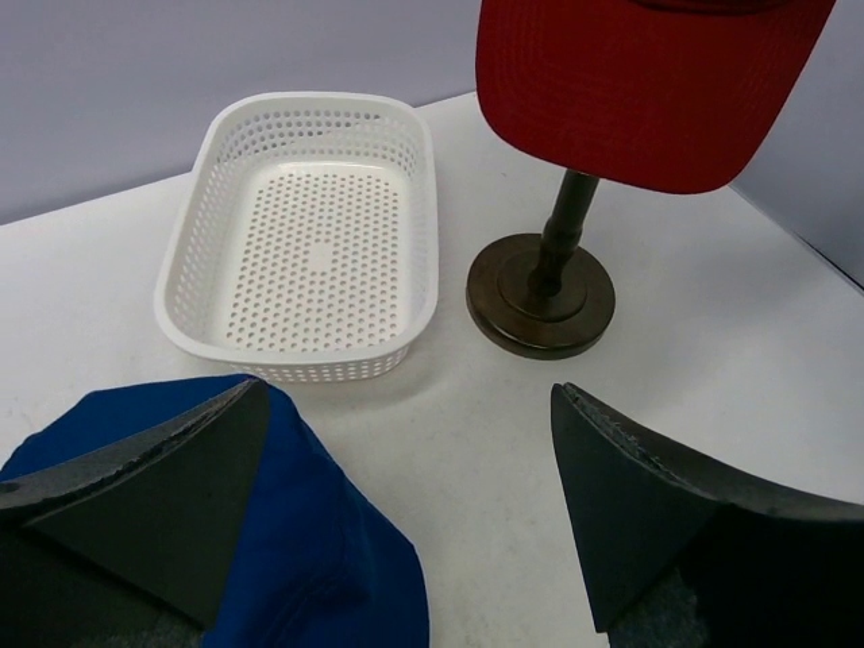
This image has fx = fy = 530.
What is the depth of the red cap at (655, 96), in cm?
25.2
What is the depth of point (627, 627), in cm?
9.3
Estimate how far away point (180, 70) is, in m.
0.564
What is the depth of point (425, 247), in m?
0.506
